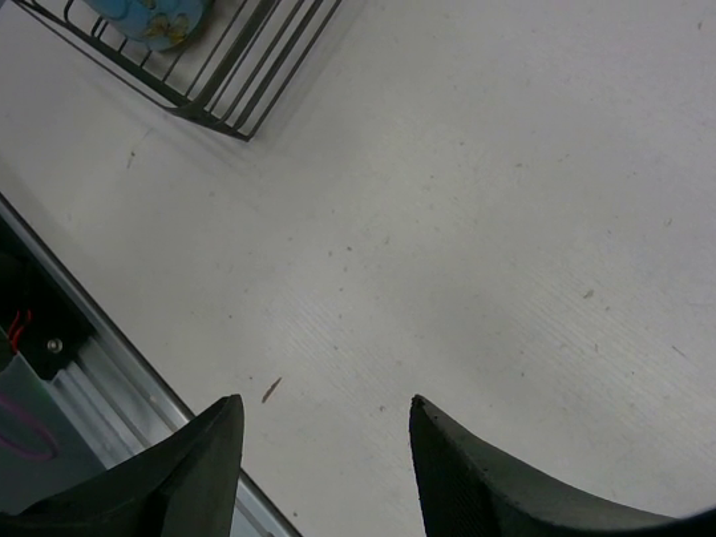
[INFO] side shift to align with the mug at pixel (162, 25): 13 cm to the left
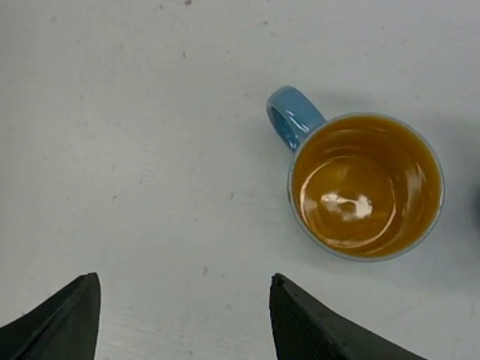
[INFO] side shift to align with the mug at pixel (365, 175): 14 cm to the right
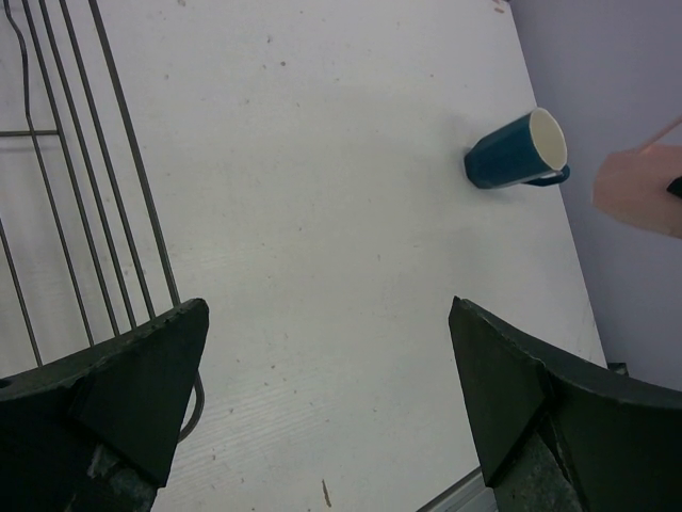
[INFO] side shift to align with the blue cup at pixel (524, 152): 23 cm to the right
